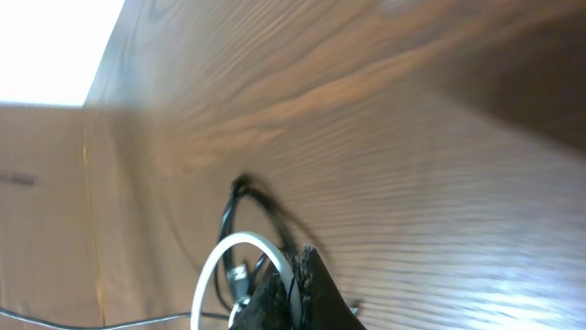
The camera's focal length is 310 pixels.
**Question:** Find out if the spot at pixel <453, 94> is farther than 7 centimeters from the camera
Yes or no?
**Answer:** yes

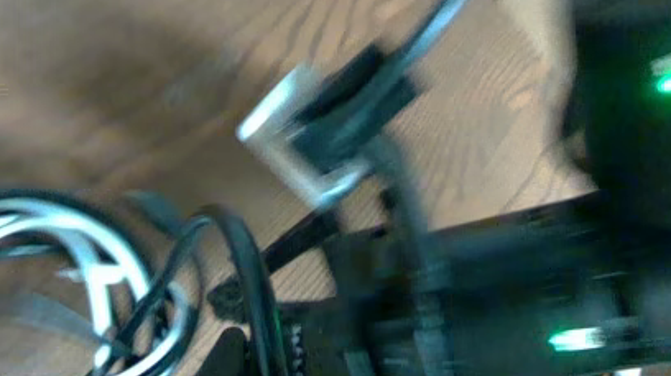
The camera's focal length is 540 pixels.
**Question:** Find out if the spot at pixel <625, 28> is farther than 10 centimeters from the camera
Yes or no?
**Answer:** yes

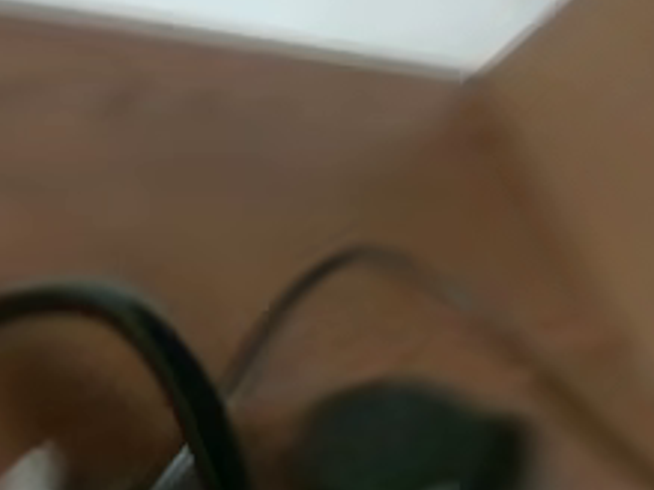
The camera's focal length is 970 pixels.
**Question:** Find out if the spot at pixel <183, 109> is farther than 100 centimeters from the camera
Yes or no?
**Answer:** no

